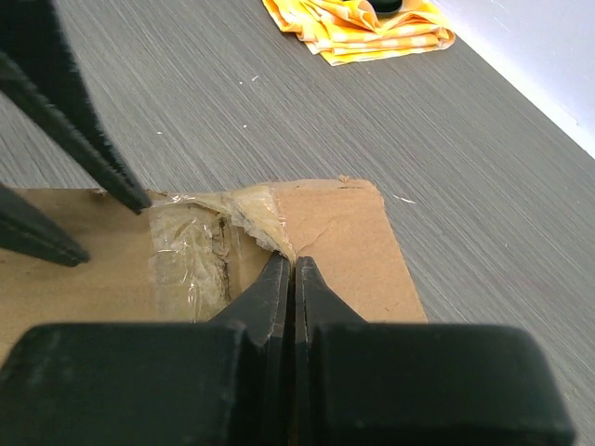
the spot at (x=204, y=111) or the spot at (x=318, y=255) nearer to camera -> The spot at (x=318, y=255)
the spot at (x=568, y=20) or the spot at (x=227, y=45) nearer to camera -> The spot at (x=227, y=45)
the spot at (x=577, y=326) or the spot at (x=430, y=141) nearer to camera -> The spot at (x=577, y=326)
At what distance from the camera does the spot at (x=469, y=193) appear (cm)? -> 37.2 cm
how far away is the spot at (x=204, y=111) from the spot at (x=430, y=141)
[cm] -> 23.9 cm
